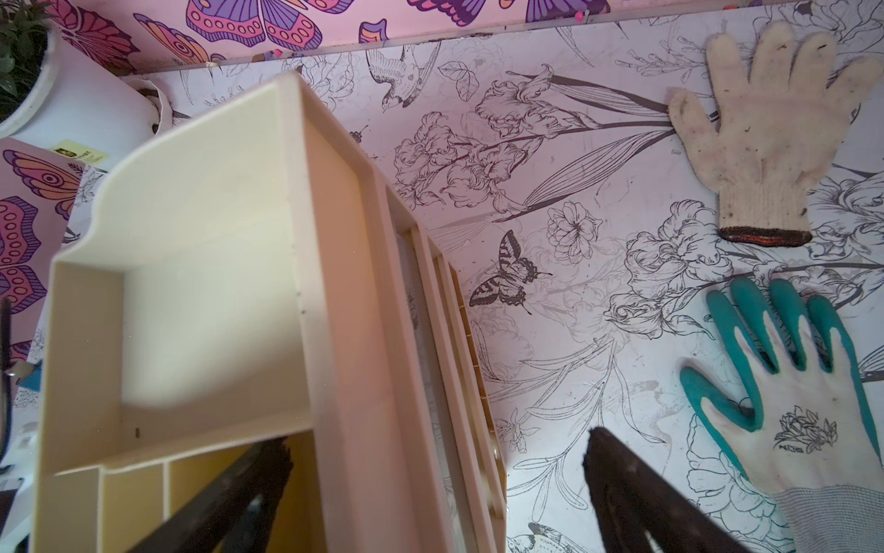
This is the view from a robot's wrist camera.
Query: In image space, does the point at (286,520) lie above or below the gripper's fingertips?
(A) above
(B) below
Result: B
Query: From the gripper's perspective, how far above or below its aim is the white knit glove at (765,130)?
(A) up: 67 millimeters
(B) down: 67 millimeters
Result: A
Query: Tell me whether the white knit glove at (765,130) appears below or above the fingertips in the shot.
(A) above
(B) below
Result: A
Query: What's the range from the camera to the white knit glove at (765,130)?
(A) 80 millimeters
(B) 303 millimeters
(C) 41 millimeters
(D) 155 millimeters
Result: B
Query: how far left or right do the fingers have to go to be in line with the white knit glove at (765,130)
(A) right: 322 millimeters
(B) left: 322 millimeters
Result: A
